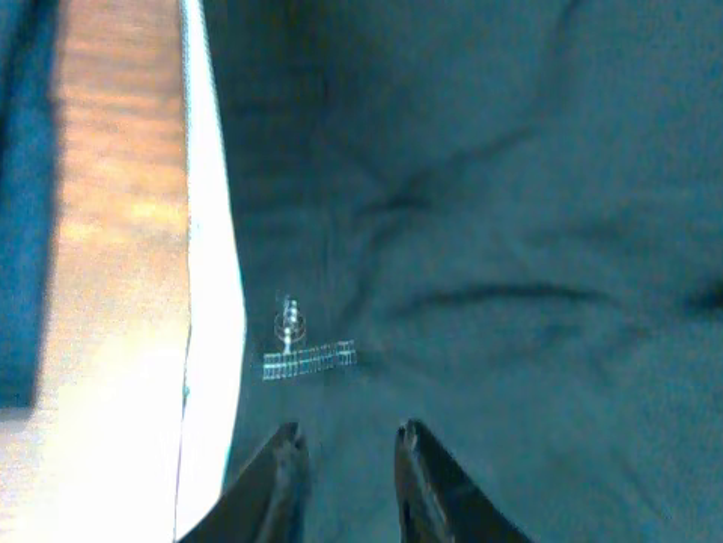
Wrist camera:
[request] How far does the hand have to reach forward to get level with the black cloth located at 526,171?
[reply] Around 7.5 inches.
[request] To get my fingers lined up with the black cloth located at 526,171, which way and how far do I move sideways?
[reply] Right: 3.7 inches.
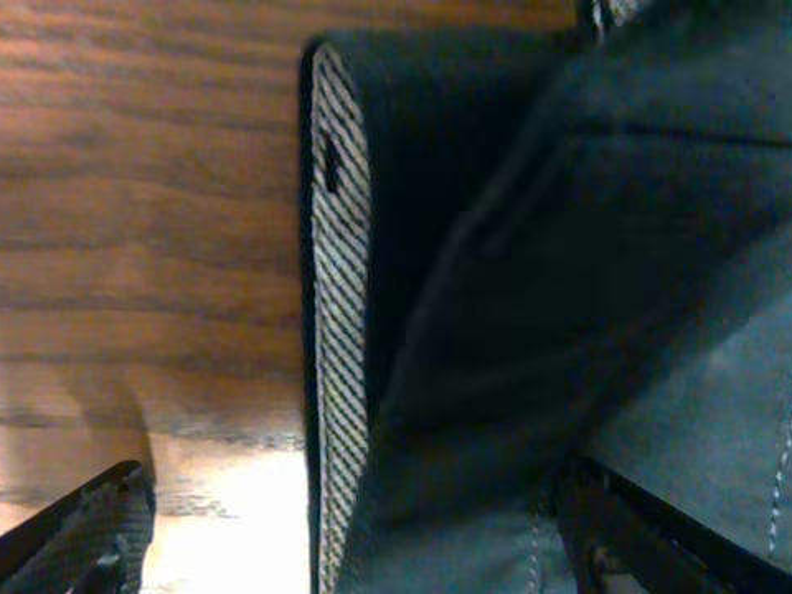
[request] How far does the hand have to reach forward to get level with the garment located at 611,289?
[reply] Around 0.8 inches.
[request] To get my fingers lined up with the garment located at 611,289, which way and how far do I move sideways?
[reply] Right: 1.9 inches.
